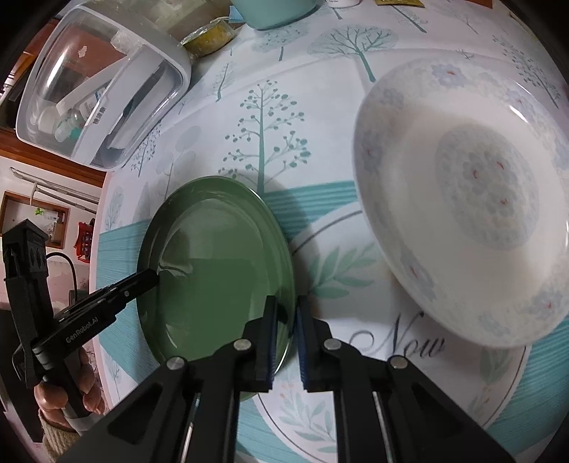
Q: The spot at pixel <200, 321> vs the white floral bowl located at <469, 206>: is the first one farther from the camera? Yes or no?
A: yes
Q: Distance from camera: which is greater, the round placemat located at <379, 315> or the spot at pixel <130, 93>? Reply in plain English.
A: Out of the round placemat located at <379, 315> and the spot at pixel <130, 93>, the one further from the camera is the spot at pixel <130, 93>.
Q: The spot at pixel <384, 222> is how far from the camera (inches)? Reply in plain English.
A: The spot at pixel <384, 222> has a depth from the camera of 4 in.
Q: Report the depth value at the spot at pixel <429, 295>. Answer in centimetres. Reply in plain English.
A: The spot at pixel <429, 295> lies at roughly 8 cm from the camera.
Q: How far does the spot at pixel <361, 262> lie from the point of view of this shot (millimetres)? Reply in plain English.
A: The z-distance from the camera to the spot at pixel <361, 262> is 118 mm.
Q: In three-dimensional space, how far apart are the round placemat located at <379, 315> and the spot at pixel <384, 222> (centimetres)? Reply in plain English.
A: In the real scene, the round placemat located at <379, 315> and the spot at pixel <384, 222> are separated by 5 cm, point to point.
